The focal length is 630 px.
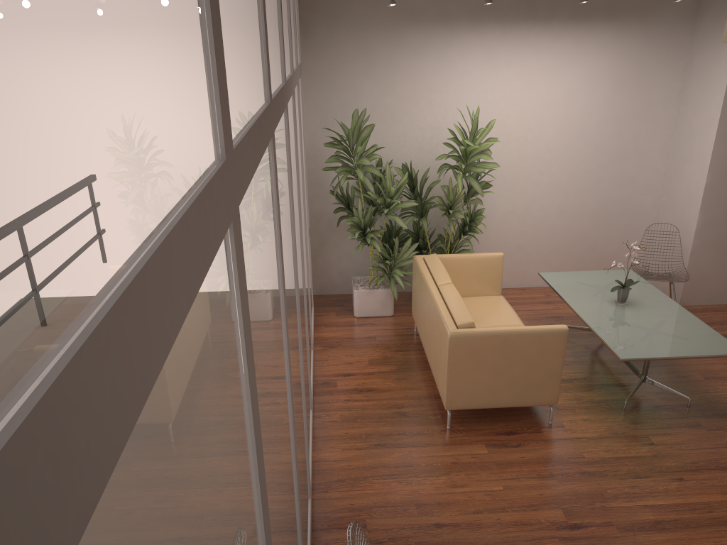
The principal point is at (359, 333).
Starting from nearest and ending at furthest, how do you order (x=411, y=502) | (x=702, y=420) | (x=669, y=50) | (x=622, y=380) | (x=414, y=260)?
(x=411, y=502), (x=702, y=420), (x=622, y=380), (x=414, y=260), (x=669, y=50)

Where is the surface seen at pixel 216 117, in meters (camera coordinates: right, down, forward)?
(-0.22, -0.33, 0.95)

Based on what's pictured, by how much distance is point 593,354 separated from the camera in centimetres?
579

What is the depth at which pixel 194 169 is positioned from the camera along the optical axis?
776 millimetres

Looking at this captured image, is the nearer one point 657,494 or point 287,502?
point 287,502

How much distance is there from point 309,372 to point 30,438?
14.2 feet

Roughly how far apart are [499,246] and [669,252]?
1.75 m

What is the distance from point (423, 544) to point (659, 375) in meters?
2.97

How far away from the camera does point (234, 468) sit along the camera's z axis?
997 millimetres

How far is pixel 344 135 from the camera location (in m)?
6.52

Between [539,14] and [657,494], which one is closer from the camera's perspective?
[657,494]

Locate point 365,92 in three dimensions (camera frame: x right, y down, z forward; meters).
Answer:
(0.07, -2.44, 6.36)

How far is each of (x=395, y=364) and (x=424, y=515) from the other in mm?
1993

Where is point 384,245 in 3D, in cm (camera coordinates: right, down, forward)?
(27, -94, 667)

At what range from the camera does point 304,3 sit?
5985 mm

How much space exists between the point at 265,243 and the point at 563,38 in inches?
228

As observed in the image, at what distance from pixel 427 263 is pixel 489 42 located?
2.42m

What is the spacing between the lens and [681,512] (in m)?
3.85

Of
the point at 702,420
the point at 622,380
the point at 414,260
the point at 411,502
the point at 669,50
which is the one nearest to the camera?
the point at 411,502

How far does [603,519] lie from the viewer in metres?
3.80

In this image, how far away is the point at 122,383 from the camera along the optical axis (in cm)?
46

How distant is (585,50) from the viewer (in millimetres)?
6313

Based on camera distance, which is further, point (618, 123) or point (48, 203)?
point (618, 123)
